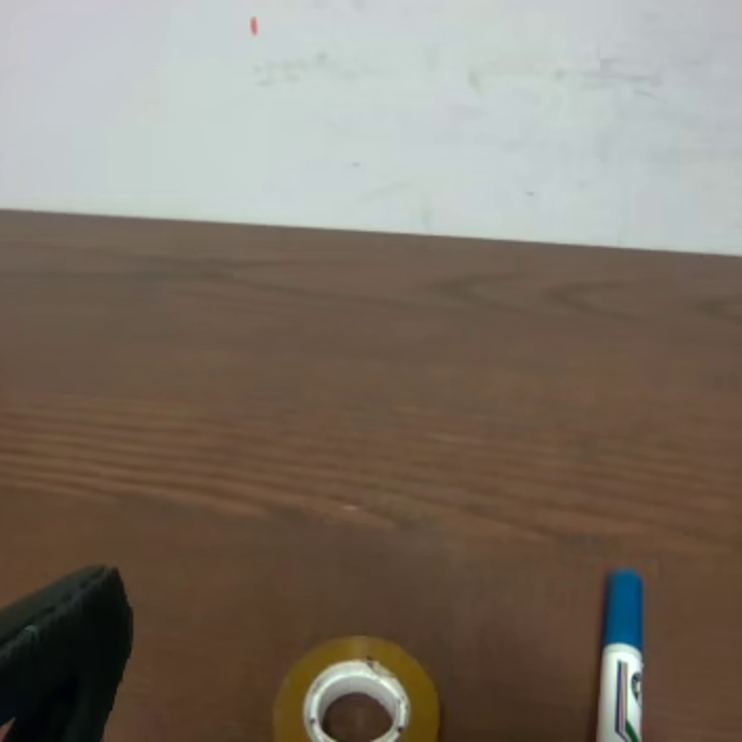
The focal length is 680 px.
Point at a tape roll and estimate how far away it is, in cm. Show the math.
Position in the image: (361, 665)
Opposite edges: (280, 688), (434, 688)
Size in the image = 434 - 280 = 154 px
Physical size ≈ 5.3 cm
Distance from the camera = focal length · physical size / size in the image = 680 · 5.3 / 154 = 23.4 cm
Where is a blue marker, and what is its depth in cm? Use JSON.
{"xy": [622, 657], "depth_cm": 24.8}
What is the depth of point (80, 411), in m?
0.386
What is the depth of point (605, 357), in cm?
44.8
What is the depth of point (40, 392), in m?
0.401
